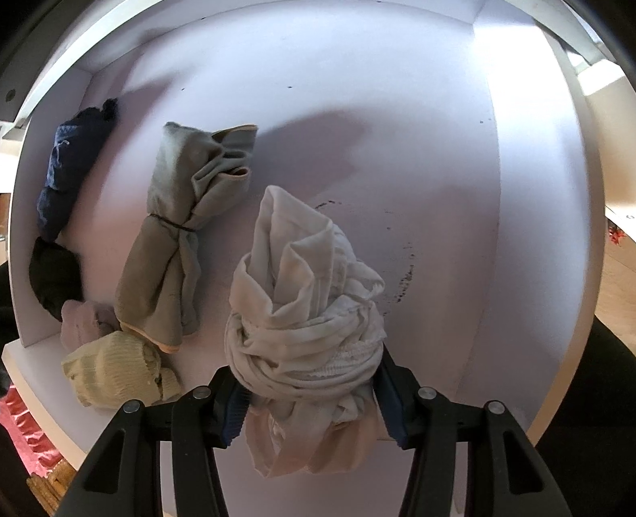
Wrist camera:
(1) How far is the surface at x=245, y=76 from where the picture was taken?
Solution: 14.2 cm.
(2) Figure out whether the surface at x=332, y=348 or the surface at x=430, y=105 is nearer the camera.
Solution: The surface at x=332, y=348.
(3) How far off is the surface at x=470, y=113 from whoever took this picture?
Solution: 12.3 cm.
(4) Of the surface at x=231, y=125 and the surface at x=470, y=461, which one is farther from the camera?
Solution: The surface at x=231, y=125.
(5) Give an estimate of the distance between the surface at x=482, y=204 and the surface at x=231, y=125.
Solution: 17.1 cm.
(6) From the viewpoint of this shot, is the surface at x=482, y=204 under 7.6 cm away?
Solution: No.
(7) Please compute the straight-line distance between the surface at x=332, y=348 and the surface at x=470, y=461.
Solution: 7.1 cm.
